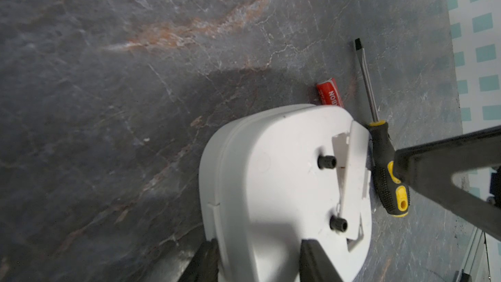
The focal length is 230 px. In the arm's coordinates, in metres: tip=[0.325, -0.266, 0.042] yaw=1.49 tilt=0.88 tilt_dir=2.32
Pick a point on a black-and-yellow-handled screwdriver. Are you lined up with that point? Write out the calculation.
Black-and-yellow-handled screwdriver: pixel (383, 167)
Spot straight below the gripper: (255, 255)
Offset right in the picture ≈ 0.158 m
Offset up in the picture ≈ 0.029 m
Picture right, in the arm's axes = (cos(yaw), sin(yaw)) = (cos(1.49), sin(1.49)) = (0.081, 0.997)
Picture up, in the arm's axes = (-sin(yaw), cos(yaw)) = (-0.997, 0.081)
Move = offset right · picture right + offset up · picture up = 0.158 · (0.081, 0.997) + 0.029 · (-0.997, 0.081) = (-0.016, 0.160) m
New position = tip + move = (0.325, -0.266) + (-0.016, 0.160) = (0.309, -0.106) m
Length of the move = √((-0.016)² + 0.160²) = 0.161 m
Lined up (within 0.02 m)? 0.161 ≥ 0.02, so no
